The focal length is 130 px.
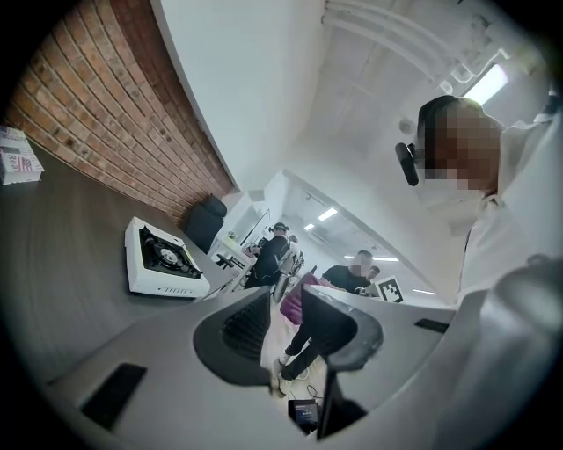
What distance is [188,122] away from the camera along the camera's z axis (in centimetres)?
64.7

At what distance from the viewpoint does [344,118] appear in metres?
1.622

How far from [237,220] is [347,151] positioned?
7.288 feet

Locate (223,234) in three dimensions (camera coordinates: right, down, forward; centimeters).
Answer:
(-85.6, 18.4, 178.5)

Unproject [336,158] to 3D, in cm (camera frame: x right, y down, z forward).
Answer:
(89.1, -106.0, 204.6)

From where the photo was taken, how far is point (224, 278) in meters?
0.763

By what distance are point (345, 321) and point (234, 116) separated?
1.172 metres

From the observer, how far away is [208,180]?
3.970 feet

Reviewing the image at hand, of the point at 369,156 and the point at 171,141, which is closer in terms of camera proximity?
the point at 171,141

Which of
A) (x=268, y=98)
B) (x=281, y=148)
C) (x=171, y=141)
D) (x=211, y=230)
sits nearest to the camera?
(x=171, y=141)

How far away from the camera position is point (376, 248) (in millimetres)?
3893

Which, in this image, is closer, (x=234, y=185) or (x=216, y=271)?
(x=216, y=271)

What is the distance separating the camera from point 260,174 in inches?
69.58

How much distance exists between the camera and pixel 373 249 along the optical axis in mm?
4033

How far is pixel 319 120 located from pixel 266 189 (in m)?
1.512

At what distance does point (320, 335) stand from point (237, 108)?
1186 millimetres

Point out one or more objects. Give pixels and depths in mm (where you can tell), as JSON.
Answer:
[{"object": "table", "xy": [53, 264]}, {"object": "stove", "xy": [164, 260], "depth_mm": 328}]

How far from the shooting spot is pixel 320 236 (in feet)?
17.771
